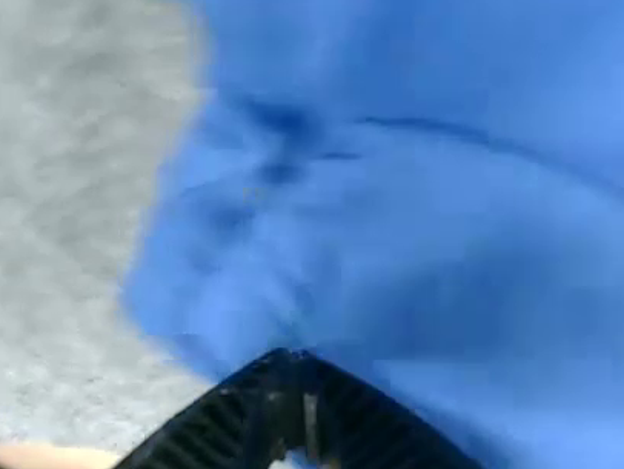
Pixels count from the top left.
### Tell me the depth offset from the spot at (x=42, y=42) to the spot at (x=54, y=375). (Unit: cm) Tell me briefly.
The gap is 6.5 centimetres.

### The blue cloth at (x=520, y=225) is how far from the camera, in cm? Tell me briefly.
It's 12.4 centimetres away.

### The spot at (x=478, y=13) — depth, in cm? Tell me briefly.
That's 10.4 centimetres.

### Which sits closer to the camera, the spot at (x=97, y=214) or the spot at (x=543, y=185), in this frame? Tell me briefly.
The nearer one is the spot at (x=543, y=185).

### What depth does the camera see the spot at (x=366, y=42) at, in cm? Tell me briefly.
11.0 centimetres or so.

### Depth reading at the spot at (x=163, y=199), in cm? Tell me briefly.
Depth: 13.8 centimetres.

